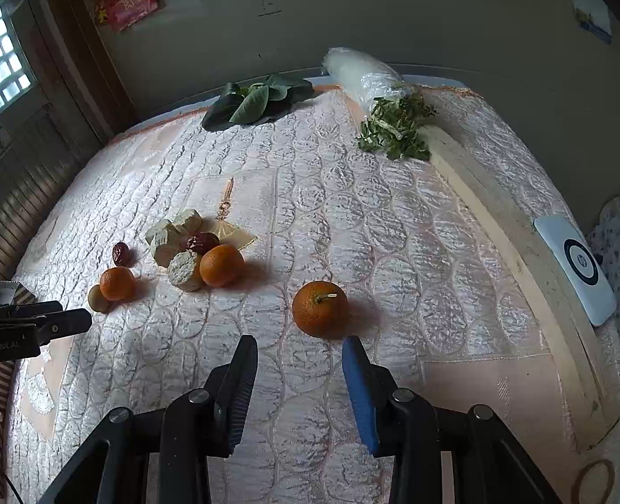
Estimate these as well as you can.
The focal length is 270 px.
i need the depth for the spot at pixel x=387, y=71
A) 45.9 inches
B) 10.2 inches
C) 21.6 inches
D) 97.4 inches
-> B)
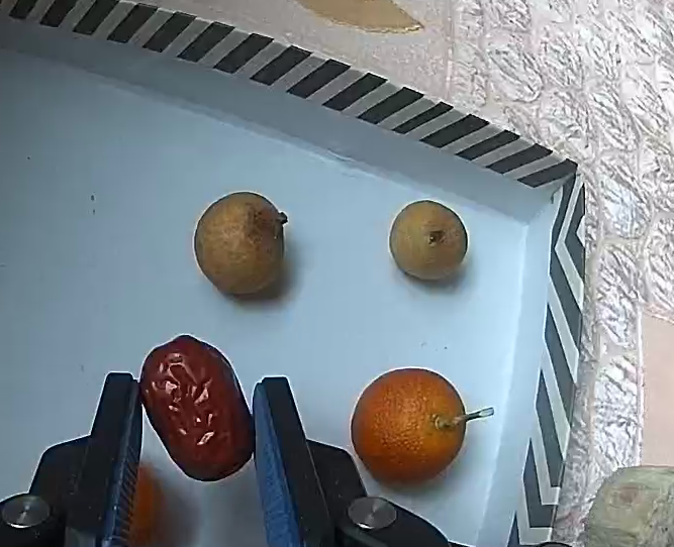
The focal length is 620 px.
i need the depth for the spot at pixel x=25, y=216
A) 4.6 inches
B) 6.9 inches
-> B)
